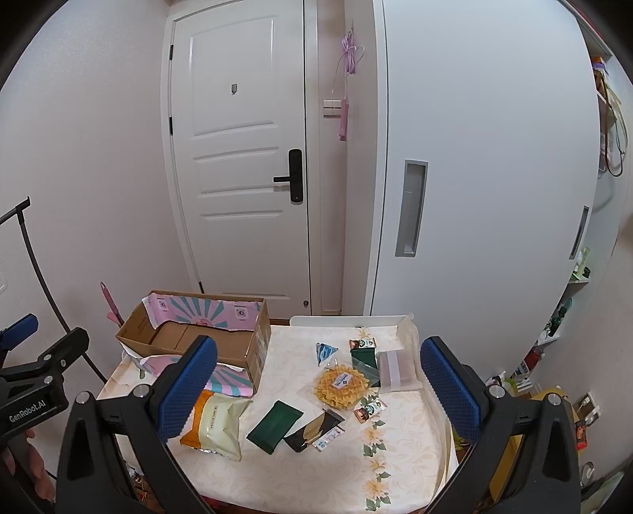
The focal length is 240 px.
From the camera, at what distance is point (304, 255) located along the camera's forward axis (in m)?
1.38

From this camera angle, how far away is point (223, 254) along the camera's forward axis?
1.40 metres

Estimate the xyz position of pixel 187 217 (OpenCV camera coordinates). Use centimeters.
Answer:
(-76.7, -31.1, 127.9)

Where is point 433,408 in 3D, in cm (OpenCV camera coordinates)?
(20.0, 23.7, 33.1)

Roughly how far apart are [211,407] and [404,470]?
0.32 meters

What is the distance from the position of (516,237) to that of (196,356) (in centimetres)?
66.7

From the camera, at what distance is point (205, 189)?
1198mm

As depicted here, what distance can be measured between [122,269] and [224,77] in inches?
41.94

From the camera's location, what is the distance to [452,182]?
1.306 feet

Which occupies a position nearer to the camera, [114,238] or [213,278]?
[114,238]

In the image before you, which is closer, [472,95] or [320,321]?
[472,95]

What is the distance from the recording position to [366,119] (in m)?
0.43

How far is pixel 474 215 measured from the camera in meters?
0.43

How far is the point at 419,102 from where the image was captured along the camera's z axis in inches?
12.80

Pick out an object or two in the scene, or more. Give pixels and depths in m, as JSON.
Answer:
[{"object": "tablecloth", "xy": [317, 467], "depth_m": 0.278}]

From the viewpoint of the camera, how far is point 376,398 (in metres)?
0.38

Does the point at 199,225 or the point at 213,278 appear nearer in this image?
the point at 199,225

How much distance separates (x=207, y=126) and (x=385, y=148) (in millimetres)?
1086
